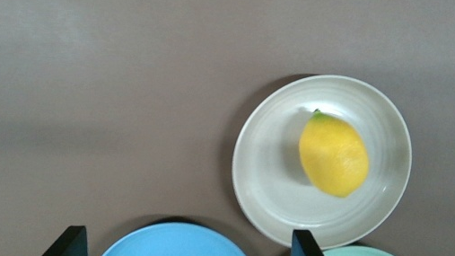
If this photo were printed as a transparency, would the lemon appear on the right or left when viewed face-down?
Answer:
left
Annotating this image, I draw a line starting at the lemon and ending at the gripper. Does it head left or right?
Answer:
left
